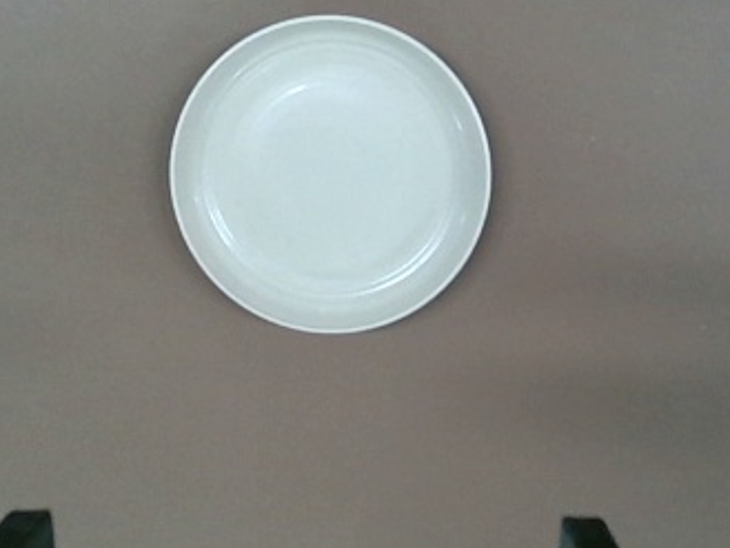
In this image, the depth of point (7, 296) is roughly 58.5 cm.
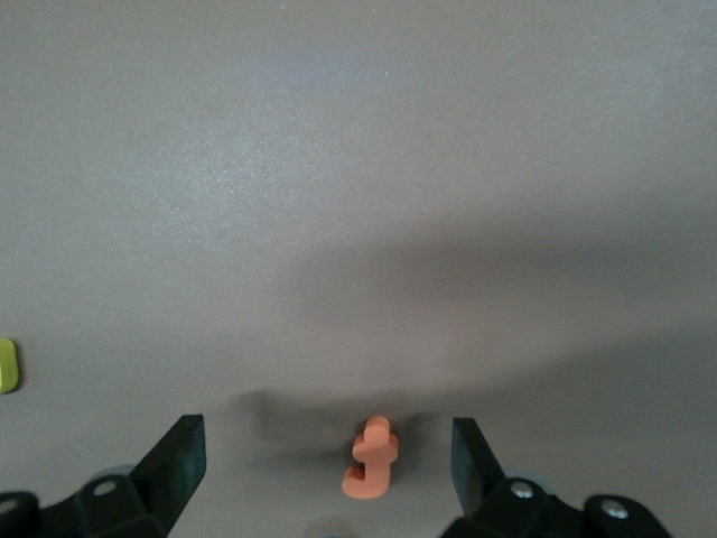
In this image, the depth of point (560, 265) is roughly 15.6 cm.
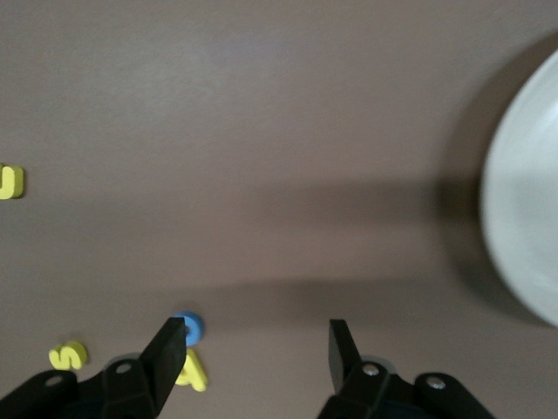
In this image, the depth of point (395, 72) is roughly 20.9 cm.
